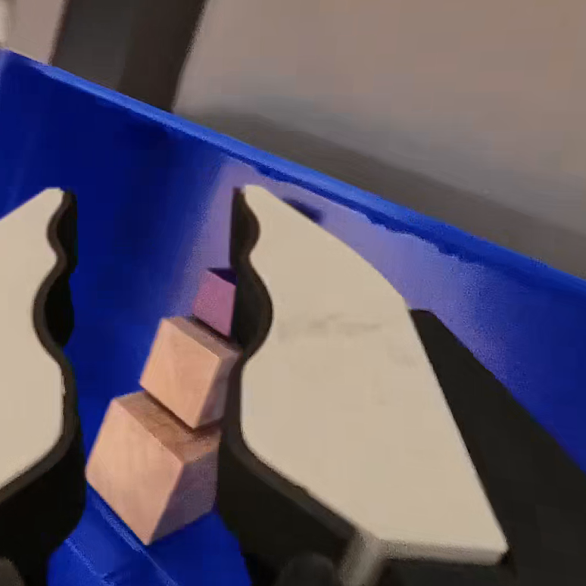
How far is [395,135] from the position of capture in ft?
0.92

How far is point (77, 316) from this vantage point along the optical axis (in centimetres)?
38.0

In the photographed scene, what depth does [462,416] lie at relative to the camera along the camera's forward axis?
0.08m

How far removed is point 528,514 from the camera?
74 millimetres

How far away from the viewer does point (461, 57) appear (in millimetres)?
264

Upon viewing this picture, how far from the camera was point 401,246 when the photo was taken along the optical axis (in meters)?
0.28

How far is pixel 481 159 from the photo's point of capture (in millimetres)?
265

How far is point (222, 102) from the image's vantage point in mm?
319

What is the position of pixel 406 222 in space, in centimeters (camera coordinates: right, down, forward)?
(2.8, -2.1, 17.7)

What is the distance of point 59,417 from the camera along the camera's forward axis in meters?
0.07
